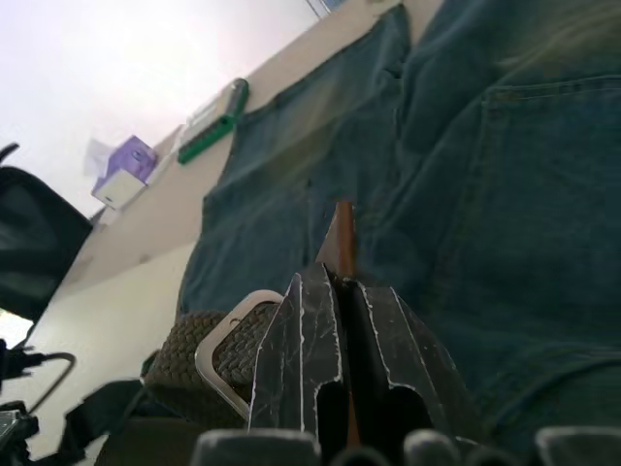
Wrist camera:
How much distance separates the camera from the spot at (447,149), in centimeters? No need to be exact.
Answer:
23
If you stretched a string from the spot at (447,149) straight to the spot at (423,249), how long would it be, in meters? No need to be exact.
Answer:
0.07
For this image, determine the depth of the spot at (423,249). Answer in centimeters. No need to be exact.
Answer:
21
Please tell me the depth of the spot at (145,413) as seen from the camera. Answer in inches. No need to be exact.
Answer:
9
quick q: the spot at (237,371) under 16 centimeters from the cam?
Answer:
yes
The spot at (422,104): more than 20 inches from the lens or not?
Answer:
no
